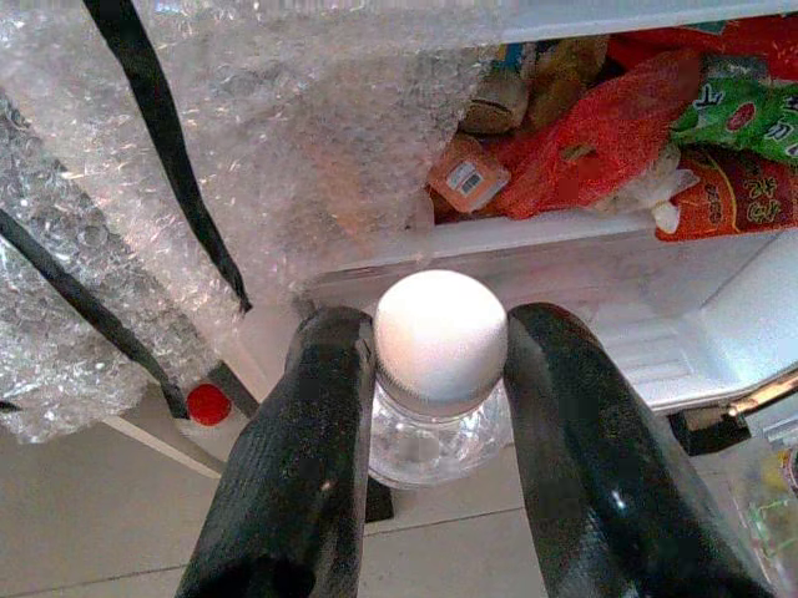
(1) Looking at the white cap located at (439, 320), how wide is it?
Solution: 24 millimetres
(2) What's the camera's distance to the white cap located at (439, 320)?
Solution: 94 millimetres
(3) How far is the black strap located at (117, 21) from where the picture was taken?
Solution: 137 millimetres
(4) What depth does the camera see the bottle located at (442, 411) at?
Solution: 94 millimetres
